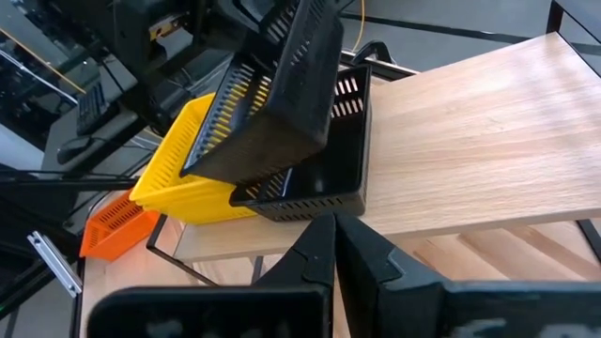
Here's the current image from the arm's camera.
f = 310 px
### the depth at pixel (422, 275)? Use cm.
6.1 cm

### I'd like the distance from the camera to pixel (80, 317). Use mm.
561 mm

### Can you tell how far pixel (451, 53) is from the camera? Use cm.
209.0 cm

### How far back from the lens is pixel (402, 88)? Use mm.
346 mm

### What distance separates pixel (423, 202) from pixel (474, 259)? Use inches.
6.0 in

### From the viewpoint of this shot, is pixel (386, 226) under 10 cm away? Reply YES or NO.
NO

